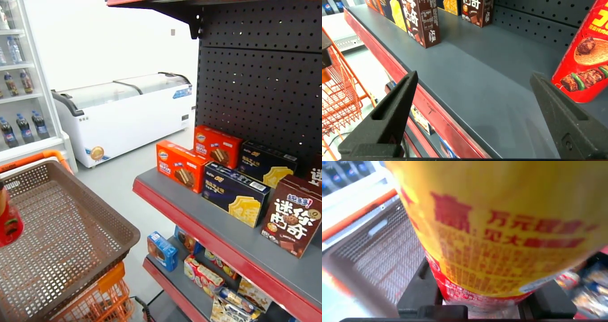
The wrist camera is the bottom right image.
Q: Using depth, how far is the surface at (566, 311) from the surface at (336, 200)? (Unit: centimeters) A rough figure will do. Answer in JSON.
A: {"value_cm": 135}
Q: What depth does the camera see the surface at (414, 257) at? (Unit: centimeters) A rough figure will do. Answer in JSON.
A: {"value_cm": 47}
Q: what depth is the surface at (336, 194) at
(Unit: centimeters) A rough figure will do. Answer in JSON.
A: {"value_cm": 103}
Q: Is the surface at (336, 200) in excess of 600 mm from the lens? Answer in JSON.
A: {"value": true}
